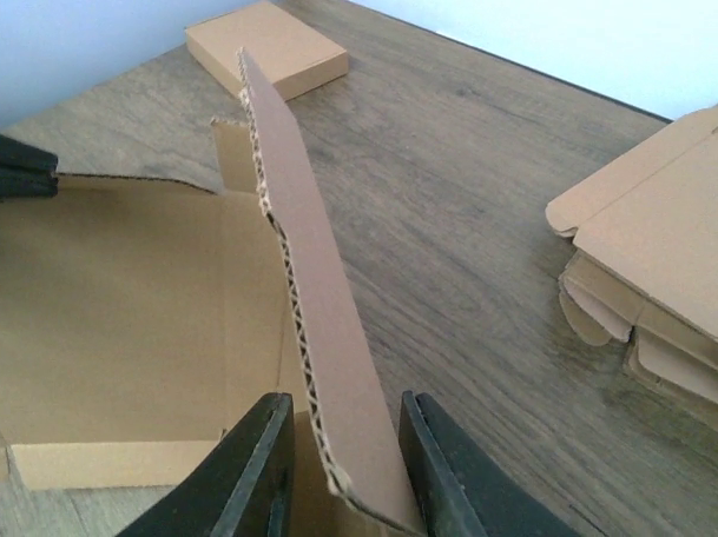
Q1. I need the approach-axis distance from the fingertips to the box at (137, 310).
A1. 107 mm

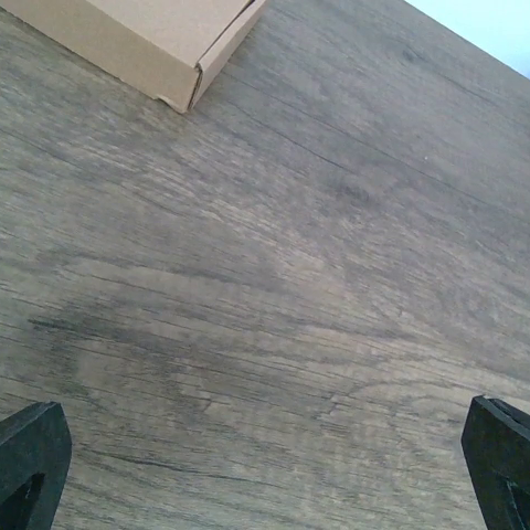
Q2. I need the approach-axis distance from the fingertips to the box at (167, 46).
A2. 173 mm

